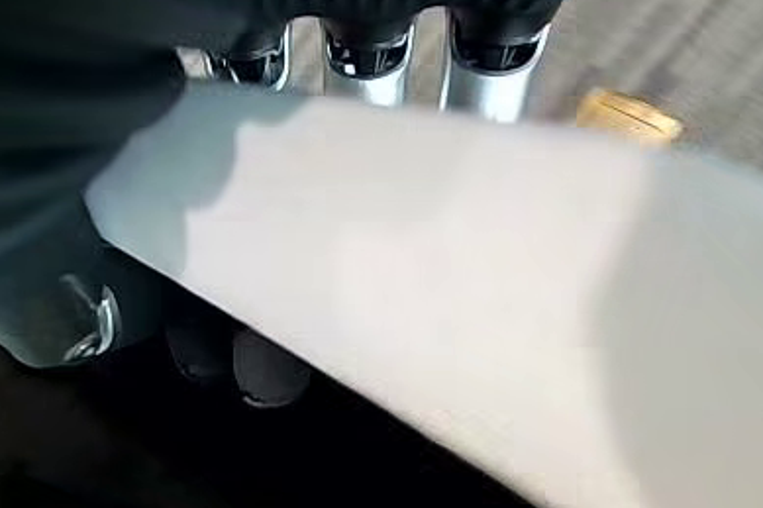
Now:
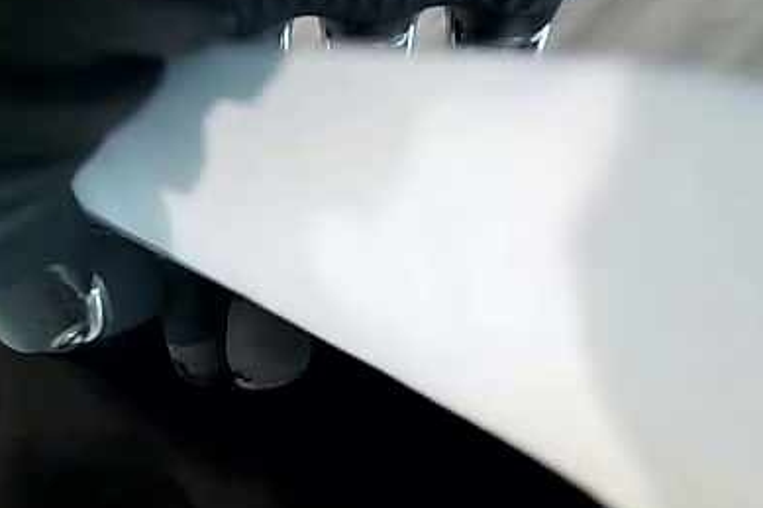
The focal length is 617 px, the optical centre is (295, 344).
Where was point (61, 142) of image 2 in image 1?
on the gripper
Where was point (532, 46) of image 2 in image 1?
on the gripper
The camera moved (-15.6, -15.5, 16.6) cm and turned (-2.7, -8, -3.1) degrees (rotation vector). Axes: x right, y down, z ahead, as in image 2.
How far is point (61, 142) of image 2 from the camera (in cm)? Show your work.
Same point in image 1: it moves with the camera, so can't triangulate
Depth by eye: about 6.3 cm
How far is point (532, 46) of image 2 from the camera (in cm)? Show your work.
Same point in image 1: it moves with the camera, so can't triangulate
Depth by eye: about 8.8 cm
